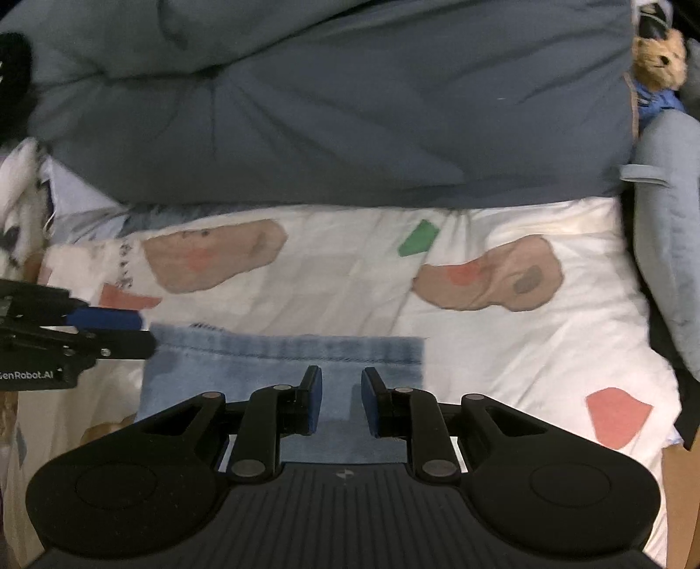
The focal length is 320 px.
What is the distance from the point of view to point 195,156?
339mm

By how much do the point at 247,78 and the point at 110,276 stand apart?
0.308 m

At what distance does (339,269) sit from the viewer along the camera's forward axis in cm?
34.6

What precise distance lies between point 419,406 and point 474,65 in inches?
11.51

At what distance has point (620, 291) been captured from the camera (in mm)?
234

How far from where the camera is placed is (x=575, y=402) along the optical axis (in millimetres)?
221

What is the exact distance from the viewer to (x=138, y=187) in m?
0.382

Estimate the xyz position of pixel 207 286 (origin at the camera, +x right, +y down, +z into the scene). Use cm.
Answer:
(-16.2, -1.4, 35.6)

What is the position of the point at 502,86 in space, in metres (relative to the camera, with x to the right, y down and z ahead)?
(0.146, -0.197, 0.226)

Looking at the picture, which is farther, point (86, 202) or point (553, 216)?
point (86, 202)

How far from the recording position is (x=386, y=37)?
0.711 feet

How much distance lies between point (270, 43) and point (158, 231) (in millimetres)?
303

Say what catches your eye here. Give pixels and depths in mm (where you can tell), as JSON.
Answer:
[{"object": "thick grey-blue duvet", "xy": [328, 110], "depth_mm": 282}, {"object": "small teddy bear", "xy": [661, 57]}]

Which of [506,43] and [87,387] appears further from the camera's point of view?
[87,387]

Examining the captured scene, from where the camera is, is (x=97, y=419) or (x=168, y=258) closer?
(x=97, y=419)

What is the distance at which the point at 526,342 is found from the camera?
25.8cm

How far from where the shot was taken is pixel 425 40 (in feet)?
0.693

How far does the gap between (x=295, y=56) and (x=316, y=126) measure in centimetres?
7.9
